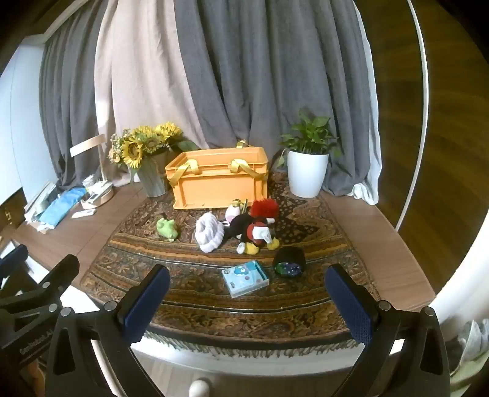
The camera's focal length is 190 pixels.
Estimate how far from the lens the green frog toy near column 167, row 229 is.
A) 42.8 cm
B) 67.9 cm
A)
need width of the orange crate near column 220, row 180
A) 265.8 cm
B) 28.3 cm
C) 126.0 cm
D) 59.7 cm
B)
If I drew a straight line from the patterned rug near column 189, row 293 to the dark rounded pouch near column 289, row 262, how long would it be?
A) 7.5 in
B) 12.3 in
A)
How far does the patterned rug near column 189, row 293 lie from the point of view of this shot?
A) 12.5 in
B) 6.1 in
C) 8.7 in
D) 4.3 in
A)
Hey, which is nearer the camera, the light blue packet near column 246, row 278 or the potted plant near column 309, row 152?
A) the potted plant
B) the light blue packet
B)
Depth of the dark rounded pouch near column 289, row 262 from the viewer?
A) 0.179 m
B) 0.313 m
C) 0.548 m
B)
